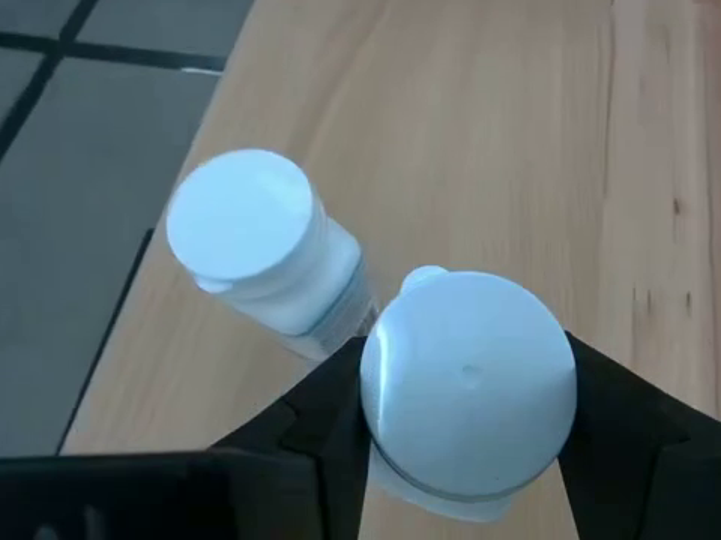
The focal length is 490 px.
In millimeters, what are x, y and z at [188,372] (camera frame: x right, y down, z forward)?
(-69, 42, 203)

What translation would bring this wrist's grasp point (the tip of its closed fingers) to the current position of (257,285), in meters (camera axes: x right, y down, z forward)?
(-0.045, -0.017, 0.011)

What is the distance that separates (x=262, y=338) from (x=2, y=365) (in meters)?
1.377

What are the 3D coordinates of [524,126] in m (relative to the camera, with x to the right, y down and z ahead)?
(0.078, -0.068, 0.224)

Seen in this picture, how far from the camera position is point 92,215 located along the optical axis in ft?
4.668

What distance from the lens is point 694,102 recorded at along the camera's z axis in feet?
1.257

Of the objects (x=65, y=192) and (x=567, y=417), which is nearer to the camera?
(x=567, y=417)

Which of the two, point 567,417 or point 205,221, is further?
point 205,221

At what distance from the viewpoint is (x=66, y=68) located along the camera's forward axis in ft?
5.541

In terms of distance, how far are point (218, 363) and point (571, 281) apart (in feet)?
0.483

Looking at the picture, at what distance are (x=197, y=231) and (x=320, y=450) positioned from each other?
75 millimetres

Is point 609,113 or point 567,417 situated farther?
point 609,113

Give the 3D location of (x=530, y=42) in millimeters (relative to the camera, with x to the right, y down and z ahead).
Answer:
(88, -117, 243)

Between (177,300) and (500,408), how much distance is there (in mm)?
168

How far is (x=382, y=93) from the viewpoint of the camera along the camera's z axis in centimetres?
24.5

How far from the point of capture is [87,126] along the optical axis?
61.81 inches

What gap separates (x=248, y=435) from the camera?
6.5 cm

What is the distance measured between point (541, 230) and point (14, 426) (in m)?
1.384

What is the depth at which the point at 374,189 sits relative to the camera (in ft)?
0.732

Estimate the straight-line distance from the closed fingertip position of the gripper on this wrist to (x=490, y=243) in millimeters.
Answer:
106

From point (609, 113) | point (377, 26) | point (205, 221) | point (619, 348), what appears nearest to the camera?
point (205, 221)

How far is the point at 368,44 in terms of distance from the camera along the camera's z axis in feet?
0.853

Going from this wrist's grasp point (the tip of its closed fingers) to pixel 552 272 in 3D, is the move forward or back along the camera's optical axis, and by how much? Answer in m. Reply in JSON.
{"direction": "forward", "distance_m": 0.086}

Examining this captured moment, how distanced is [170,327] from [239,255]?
0.111 metres

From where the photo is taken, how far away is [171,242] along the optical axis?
0.403 ft

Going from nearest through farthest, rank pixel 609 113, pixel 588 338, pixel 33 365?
pixel 588 338 < pixel 609 113 < pixel 33 365

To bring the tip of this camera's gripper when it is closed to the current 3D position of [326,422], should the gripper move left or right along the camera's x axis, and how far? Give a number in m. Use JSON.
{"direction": "left", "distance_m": 0.025}
